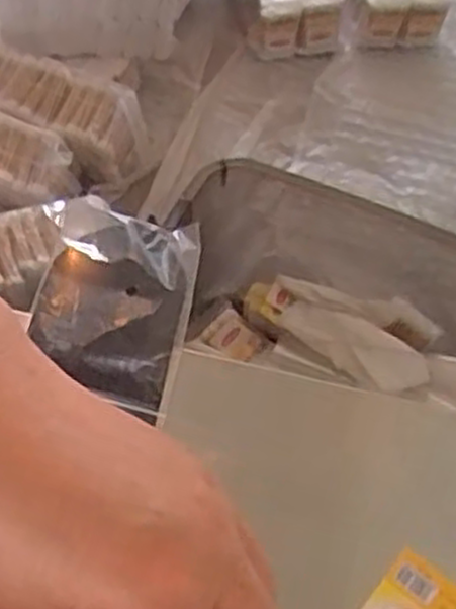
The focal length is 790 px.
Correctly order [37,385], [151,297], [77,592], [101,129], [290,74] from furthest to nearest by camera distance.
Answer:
[290,74] > [101,129] > [151,297] > [37,385] > [77,592]

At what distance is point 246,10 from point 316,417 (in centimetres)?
88.6

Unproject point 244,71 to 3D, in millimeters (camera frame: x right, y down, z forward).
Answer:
(19, -312, 1076)

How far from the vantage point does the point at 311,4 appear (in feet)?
3.464

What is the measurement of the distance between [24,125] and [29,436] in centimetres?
67.8

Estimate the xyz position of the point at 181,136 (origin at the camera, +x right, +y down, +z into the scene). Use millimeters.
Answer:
(-62, -219, 1036)

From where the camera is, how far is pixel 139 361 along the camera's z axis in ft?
1.051

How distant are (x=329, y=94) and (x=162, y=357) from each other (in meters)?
0.768

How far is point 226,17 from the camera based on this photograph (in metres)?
1.105

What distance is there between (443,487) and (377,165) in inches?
28.58

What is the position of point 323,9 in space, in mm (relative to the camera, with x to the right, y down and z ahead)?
(122, -385, 1061)

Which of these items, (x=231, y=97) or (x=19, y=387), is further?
(x=231, y=97)

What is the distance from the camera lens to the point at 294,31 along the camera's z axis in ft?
3.503

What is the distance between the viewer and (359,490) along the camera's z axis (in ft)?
0.998

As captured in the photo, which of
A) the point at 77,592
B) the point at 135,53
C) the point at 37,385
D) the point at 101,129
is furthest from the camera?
the point at 135,53

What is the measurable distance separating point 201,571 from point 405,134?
34.88 inches

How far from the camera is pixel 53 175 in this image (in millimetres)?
815

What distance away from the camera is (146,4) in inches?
35.08

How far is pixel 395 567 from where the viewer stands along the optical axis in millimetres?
292

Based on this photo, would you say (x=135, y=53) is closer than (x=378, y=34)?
Yes

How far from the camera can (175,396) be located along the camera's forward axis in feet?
1.045

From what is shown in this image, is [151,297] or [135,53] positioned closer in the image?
[151,297]

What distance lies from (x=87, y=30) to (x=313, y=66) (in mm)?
318
